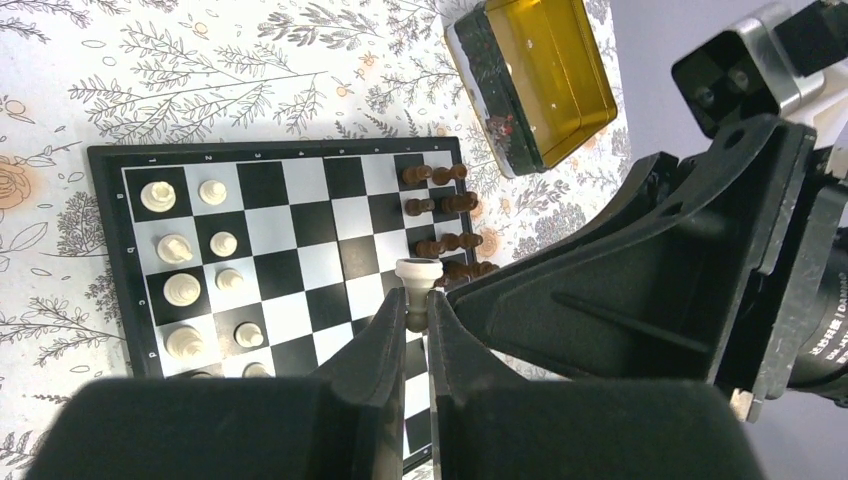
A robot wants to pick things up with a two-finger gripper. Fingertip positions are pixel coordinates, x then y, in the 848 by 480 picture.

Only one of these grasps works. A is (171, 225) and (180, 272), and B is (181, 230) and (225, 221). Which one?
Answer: A

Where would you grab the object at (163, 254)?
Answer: [[129, 259], [215, 239]]

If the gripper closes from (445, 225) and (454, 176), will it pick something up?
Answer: No

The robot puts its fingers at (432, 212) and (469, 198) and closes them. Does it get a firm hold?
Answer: Yes

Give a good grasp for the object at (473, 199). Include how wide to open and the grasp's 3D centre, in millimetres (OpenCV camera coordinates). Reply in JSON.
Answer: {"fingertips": [[447, 184], [454, 224]], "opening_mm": 36, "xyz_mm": [22, -36, 387]}

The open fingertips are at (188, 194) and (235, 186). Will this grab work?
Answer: Yes

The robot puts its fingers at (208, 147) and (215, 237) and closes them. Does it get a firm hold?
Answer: Yes

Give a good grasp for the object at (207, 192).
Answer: [[194, 170], [230, 214]]

